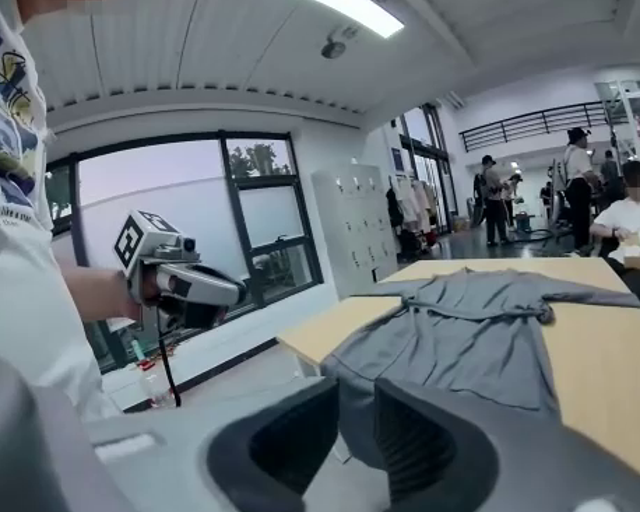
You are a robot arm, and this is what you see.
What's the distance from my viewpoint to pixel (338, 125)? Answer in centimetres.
308.2 cm
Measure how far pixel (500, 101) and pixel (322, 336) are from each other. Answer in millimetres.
8725 mm
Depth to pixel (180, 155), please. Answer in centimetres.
216.9 cm
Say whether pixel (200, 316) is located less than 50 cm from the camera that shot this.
yes
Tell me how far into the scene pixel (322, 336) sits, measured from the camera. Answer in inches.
23.9 in
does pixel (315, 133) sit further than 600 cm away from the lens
no
